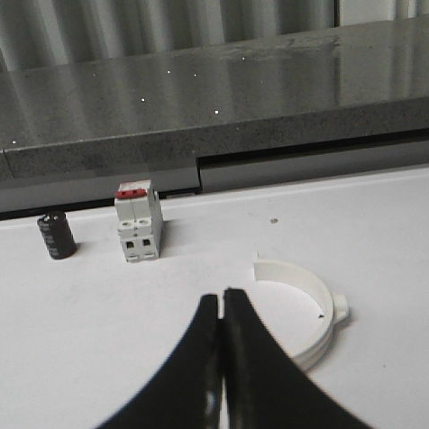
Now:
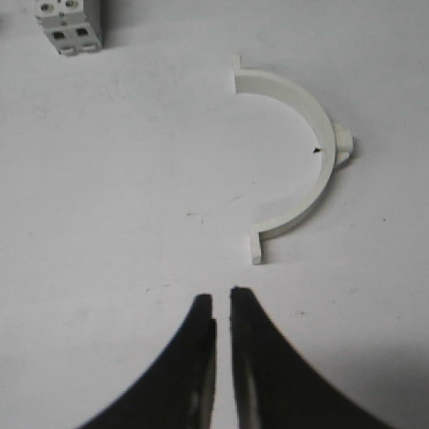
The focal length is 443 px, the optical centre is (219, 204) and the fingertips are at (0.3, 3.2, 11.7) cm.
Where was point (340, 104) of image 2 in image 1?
[337, 287]
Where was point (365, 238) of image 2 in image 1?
[367, 380]
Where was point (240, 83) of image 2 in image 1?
[258, 272]
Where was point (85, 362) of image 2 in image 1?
out of view
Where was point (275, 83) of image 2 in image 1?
[283, 266]
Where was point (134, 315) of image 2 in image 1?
out of view
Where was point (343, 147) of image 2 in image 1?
[339, 306]
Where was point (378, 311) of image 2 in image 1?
out of view
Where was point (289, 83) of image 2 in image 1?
[295, 266]
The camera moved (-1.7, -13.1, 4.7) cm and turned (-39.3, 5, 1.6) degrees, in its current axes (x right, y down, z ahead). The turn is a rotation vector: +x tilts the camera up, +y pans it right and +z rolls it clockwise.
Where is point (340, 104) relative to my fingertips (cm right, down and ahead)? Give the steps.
Match in image 1: (337, 287)
Lens distortion: small
Corrected for the turn = (337, 287) rotated by (39.3, -5, -1.6) degrees = (304, -40)
Shift in y = -40 - 104 = -144 px
Pixels from centre = -40 - 204 = -244 px
Depth = (focal length * move down - pixels from centre * move ahead) / shift = (443 * (-13.1) - (-244) * 4.7) / (-144) = (-5803.3 - (-1146.8)) / (-144) = -4656.5 / (-144) = 32.3 cm
Right of the camera: about 8.7 cm
Down from the camera: about -7.2 cm
Offset = (right, down, depth) - fingertips = (8.7, -7.2, 32.3) - (0.3, 3.2, 11.7) = (8.4, -10.4, 20.6) cm
Between the fingers? no
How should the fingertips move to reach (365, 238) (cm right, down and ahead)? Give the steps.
Match in image 1: (367, 380)
Lens distortion: small
Corrected for the turn = (367, 380) rotated by (39.3, -5, -1.6) degrees = (321, 59)
Shift in y = 59 - 238 = -179 px
Pixels from centre = 59 - 204 = -145 px
Depth = (focal length * move down - pixels from centre * move ahead) / shift = (443 * (-13.1) - (-145) * 4.7) / (-179) = (-5803.3 - (-681.5)) / (-179) = -5121.8 / (-179) = 28.6 cm
Right of the camera = (x - centre x) * depth / focal length = (365 - 219) * 28.6 / 443 = 9.4 cm
Down from the camera = (y - centre y) * depth / focal length = (238 - 204) * 28.6 / 443 = 2.2 cm
Offset = (right, down, depth) - fingertips = (9.4, 2.2, 28.6) - (0.3, 3.2, 11.7) = (9.1, -1.0, 16.9) cm
Between the fingers? no
